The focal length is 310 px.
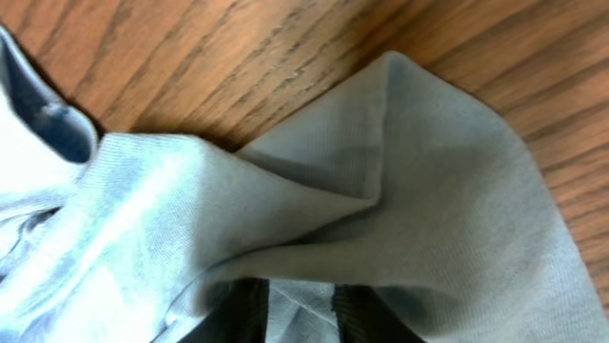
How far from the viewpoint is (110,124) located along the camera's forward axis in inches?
3.47

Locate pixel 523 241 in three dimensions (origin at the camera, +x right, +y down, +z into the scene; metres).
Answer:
(0.055, 0.018, 0.075)

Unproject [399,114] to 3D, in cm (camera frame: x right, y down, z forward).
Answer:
(2.2, -1.3, 7.1)

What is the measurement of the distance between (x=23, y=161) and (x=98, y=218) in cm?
2.6

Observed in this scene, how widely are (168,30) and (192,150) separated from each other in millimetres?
30

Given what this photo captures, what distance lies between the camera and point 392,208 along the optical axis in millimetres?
77

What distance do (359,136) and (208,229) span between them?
48 mm

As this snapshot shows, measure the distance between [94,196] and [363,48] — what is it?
0.083 m

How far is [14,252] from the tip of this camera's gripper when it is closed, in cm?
9.9

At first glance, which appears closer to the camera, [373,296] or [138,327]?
[373,296]

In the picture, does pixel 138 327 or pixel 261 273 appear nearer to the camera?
pixel 261 273

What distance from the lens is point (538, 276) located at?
7.8 cm

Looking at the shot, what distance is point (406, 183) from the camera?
0.248 feet

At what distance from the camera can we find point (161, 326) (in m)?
0.103

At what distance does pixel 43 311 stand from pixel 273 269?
98mm

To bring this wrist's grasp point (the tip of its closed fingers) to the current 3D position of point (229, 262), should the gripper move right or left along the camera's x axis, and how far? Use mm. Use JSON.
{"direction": "left", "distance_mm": 20}

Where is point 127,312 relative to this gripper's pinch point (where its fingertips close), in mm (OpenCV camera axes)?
(-59, 13, 8)

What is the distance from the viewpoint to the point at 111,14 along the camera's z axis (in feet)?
0.249

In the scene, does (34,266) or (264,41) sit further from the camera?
(34,266)

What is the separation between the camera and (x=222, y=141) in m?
0.084

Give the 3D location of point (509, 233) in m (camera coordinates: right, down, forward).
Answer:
(0.051, 0.015, 0.074)

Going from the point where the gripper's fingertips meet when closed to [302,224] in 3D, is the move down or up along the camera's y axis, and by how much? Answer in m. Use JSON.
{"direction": "up", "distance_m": 0.021}

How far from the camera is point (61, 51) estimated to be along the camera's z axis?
0.082m

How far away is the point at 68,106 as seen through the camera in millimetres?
87
